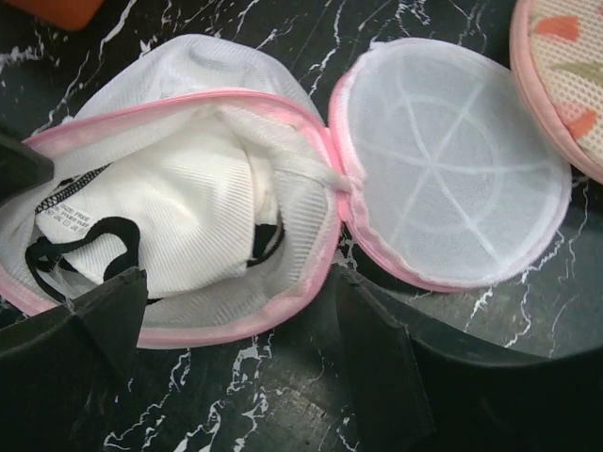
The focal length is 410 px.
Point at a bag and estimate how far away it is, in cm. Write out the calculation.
Location: (432, 169)
Endpoints: (232, 42), (292, 314)
Span in pixels = √((292 - 232)² + (314 - 42)²) = 279 px
True span ≈ 15.2 cm
Depth = focal length · true span / span in pixels = 410 · 15.2 / 279 = 22.3 cm
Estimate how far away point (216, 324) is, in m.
0.20
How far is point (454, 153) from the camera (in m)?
0.23
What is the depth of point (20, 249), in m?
0.20
